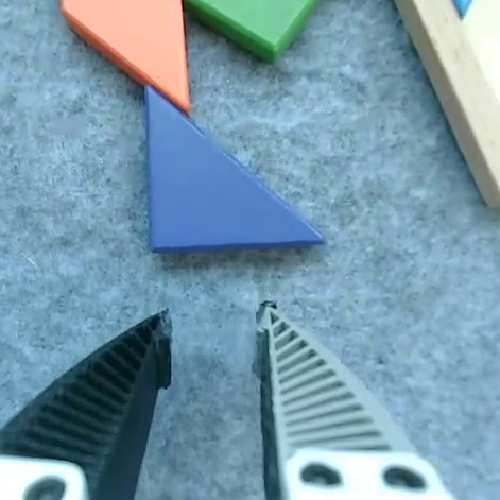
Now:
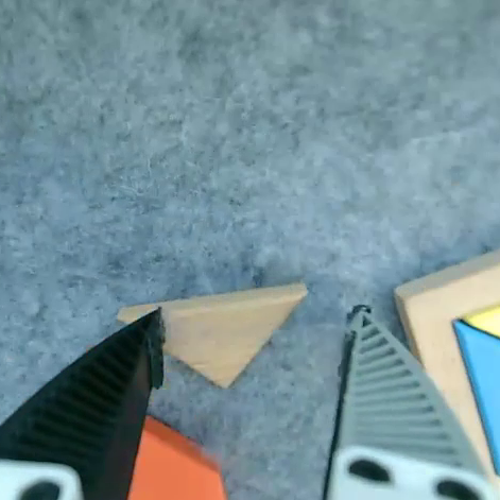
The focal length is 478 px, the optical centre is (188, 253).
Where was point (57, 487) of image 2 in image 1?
on the gripper
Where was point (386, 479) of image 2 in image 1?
on the gripper
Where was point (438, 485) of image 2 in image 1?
on the gripper
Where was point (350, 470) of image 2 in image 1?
on the gripper
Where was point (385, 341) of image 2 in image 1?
on the gripper
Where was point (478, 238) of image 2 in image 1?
out of view
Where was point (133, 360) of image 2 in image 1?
on the gripper
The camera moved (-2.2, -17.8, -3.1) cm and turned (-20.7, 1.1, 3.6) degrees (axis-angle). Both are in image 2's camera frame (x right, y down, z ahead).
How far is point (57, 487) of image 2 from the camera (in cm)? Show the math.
Match in image 1: it moves with the camera, so can't triangulate
Estimated depth ≈ 7.3 cm
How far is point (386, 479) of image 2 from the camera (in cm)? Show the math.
Match in image 1: it moves with the camera, so can't triangulate
Estimated depth ≈ 7.4 cm
